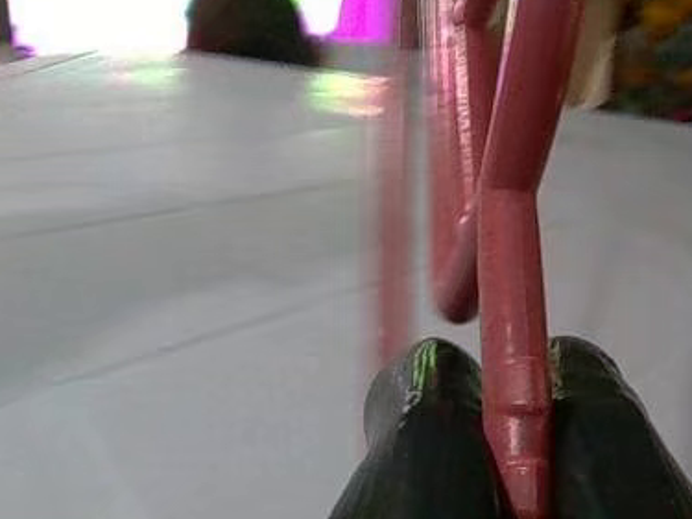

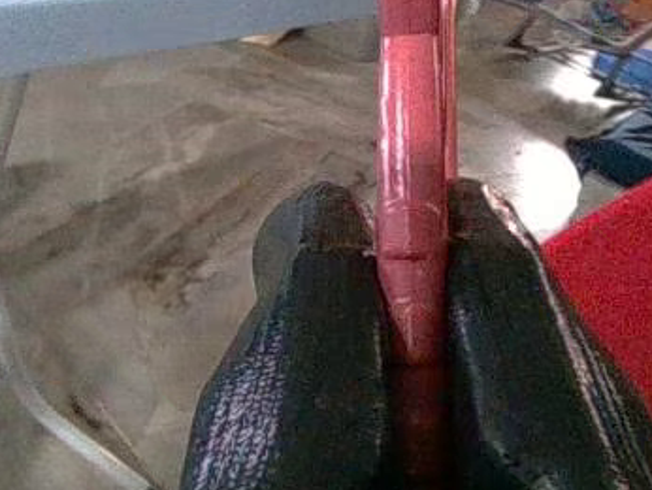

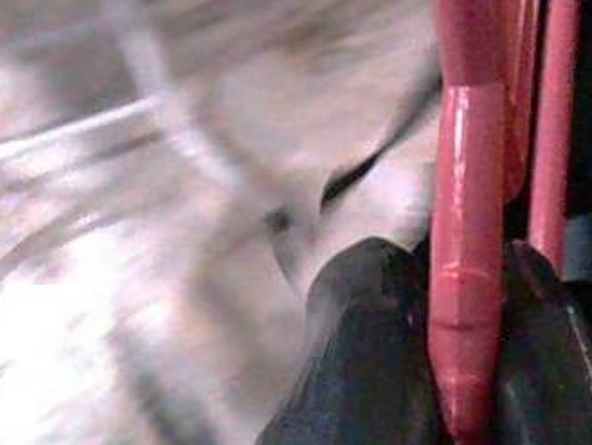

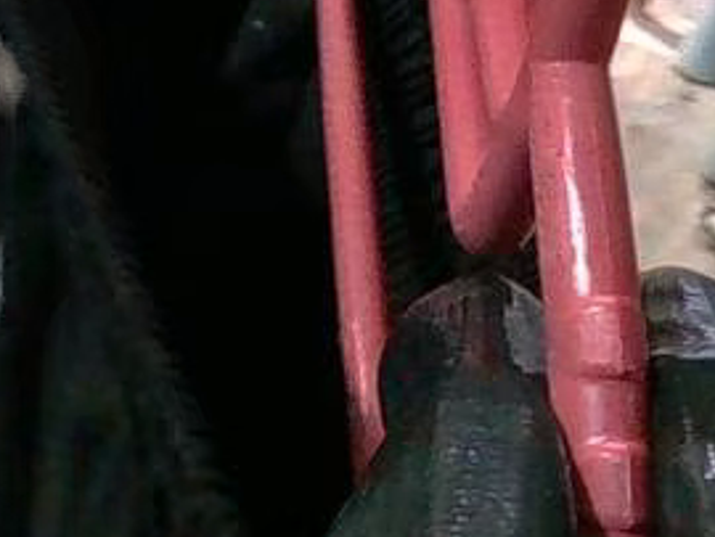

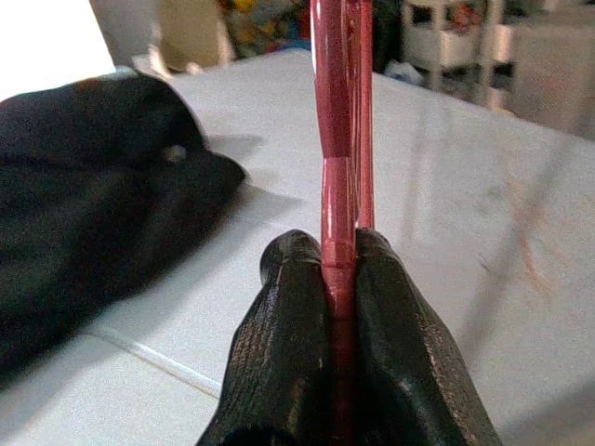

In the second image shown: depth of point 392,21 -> 0.076 metres
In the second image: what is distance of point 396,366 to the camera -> 0.071 metres
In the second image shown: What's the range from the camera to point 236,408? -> 0.063 metres
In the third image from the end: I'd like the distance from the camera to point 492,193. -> 0.067 metres
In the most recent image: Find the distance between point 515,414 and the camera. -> 0.157 metres
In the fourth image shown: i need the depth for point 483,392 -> 0.068 metres
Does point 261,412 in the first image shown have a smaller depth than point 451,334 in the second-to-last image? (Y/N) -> N
